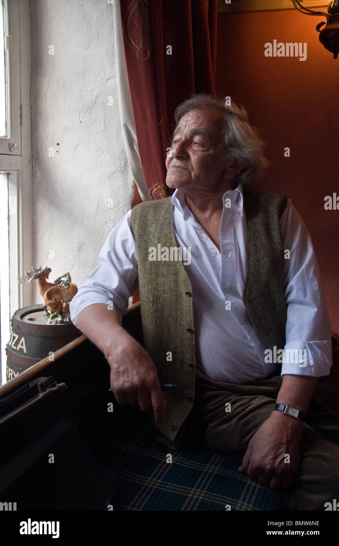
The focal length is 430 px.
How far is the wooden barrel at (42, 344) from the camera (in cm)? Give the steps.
Edge pixels: (6, 380), (81, 333)
Real span ~ 29.1 cm
Span in the image = sqrt((81 - 6)**2 + (380 - 333)**2) = 89 px
Distance = focal length * real span / span in the image = 430 * 29.1 / 89 = 140.6 cm
